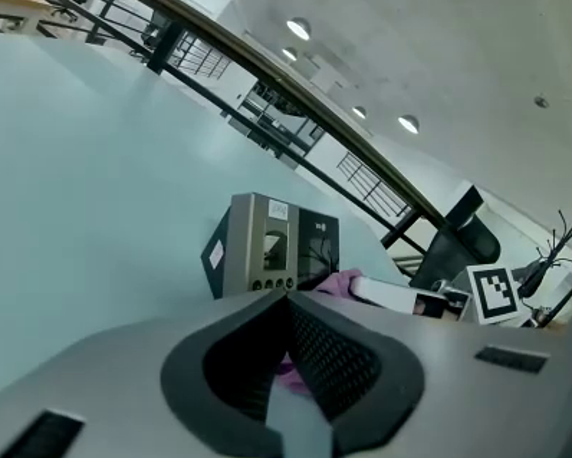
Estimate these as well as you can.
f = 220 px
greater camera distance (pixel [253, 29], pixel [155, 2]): pixel [253, 29]
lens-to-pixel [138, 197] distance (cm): 22
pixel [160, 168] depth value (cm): 28
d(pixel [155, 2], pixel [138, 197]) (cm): 85
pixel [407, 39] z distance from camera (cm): 236
